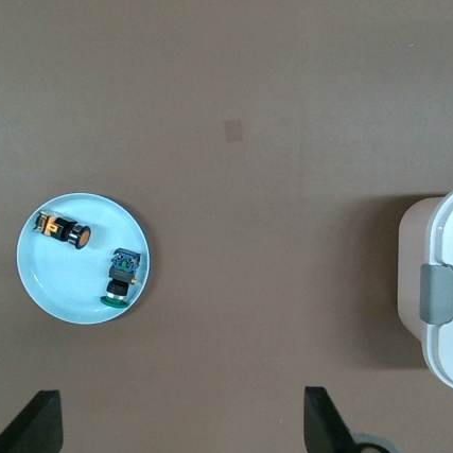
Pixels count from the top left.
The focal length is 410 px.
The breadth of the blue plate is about 18.3 cm.
